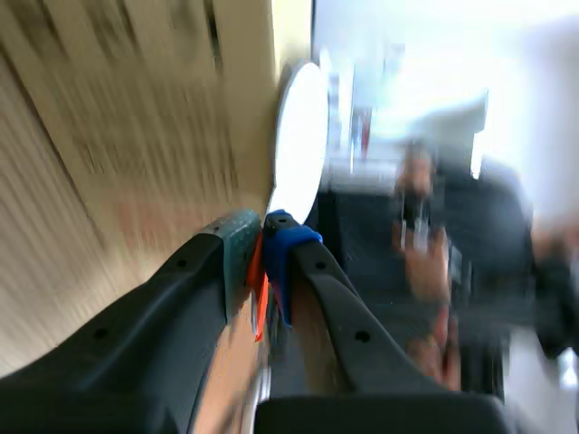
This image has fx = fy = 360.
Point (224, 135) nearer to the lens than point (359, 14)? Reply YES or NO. YES
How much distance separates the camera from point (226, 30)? About 11.0 centimetres
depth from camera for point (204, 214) About 16.7 centimetres
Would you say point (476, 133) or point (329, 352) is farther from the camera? Point (476, 133)
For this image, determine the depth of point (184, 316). About 7.2 centimetres
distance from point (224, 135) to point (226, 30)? About 3.8 centimetres
